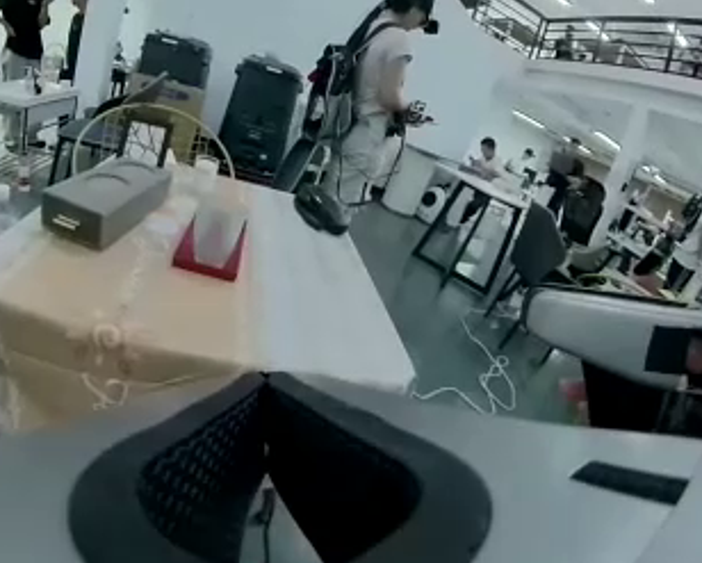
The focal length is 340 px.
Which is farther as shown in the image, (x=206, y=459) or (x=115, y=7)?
(x=115, y=7)

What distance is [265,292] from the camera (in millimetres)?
516

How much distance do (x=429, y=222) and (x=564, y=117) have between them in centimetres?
292.6

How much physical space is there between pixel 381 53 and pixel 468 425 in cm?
156.7

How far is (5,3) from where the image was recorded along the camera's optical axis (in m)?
1.14

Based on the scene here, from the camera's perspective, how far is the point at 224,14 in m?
2.32

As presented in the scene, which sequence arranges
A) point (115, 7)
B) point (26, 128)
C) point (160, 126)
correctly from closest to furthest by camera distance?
point (160, 126)
point (26, 128)
point (115, 7)

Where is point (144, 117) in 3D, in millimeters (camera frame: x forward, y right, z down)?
(587, -433, -345)

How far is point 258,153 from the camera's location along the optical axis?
8.751 ft

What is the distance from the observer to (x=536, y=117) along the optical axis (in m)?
4.60

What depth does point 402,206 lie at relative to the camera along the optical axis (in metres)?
3.64

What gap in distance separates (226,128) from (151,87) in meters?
1.31

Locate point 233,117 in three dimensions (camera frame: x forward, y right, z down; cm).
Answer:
(244.3, -91.4, -132.0)

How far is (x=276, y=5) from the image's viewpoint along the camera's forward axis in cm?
244.9

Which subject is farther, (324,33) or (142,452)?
(324,33)

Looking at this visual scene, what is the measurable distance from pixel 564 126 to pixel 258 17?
4.38 meters

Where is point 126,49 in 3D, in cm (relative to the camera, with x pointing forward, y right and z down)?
(260.6, -233.4, -247.1)

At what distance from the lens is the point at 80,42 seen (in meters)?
1.56

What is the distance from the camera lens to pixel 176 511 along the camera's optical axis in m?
0.07

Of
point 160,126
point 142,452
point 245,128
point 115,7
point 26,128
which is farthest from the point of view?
point 245,128

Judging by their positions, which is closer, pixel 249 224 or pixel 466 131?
pixel 249 224

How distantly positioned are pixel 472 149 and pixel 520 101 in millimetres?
1672

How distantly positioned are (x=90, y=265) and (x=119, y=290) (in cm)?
6.7
